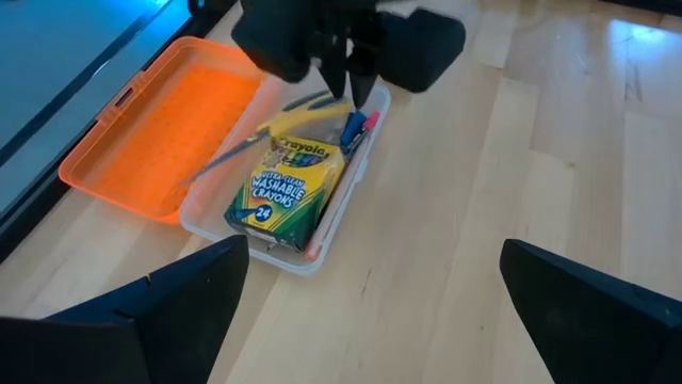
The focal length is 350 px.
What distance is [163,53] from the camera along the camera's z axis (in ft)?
1.358

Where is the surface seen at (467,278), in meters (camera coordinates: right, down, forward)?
(0.109, 0.074, 0.305)

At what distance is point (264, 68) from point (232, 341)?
215mm

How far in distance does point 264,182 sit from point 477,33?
14.21 inches

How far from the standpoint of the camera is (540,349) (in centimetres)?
9.0

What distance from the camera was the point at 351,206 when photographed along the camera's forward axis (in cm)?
34.0

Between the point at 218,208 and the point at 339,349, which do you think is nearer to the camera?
the point at 339,349

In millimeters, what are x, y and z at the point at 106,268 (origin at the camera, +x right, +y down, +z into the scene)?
(-217, 66, 312)

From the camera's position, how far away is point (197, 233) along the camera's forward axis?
1.019 ft

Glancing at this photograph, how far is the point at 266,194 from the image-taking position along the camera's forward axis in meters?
0.305

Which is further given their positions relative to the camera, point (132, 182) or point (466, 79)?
point (466, 79)

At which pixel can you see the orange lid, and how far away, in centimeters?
[144, 132], 38.4 centimeters

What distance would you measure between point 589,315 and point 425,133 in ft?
1.064

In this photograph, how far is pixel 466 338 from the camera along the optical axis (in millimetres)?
282

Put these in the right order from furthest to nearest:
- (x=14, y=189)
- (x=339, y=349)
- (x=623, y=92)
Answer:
(x=623, y=92) > (x=14, y=189) > (x=339, y=349)

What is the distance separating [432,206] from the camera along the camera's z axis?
1.113 ft

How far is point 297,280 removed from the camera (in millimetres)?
307

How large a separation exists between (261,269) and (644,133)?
0.436 metres
